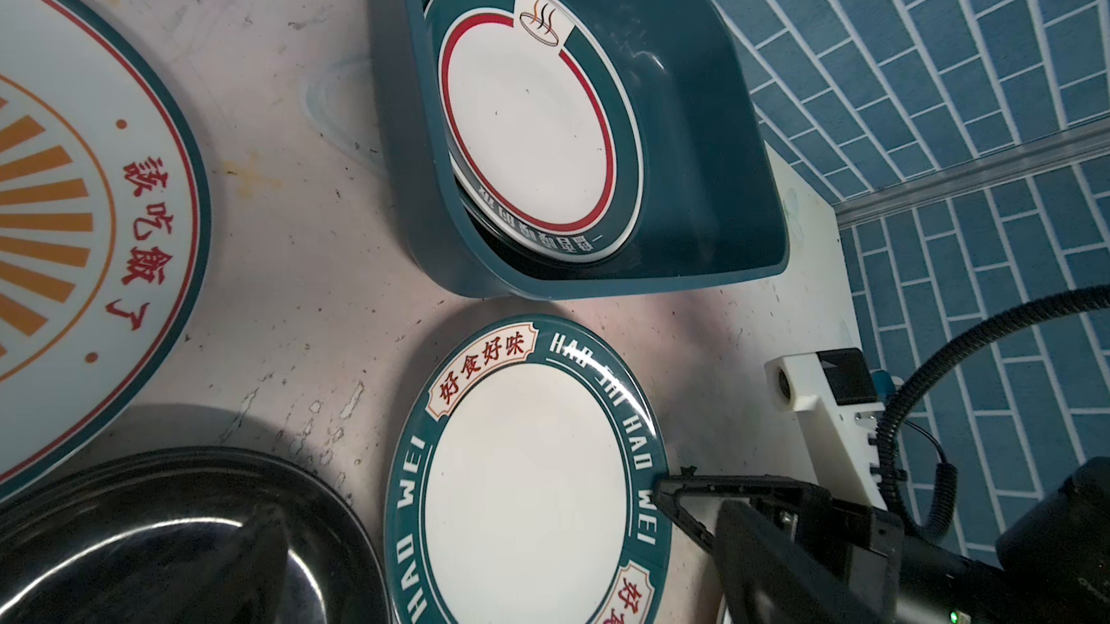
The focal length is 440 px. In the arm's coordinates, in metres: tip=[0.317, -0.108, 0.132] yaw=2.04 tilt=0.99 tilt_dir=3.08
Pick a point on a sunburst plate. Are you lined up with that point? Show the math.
Sunburst plate: at (26, 182)
Spot straight below the gripper: (332, 485)
Offset right in the image ≈ -0.111 m
Offset up in the image ≈ 0.097 m
Image right, in the arm's axes = (cos(yaw), sin(yaw)) = (cos(2.04), sin(2.04)) = (-0.452, 0.892)
Image up, in the arm's axes = (-sin(yaw), cos(yaw)) = (-0.892, -0.452)
Move = offset right * image right + offset up * image up = -0.111 * (-0.452, 0.892) + 0.097 * (-0.892, -0.452) = (-0.036, -0.143) m
Target = tip + move = (0.317, -0.108) + (-0.036, -0.143) = (0.281, -0.251) m
Distance to move = sqrt((-0.036)^2 + (-0.143)^2) = 0.147 m
Lined up (within 0.02 m)? 0.147 >= 0.02, so no
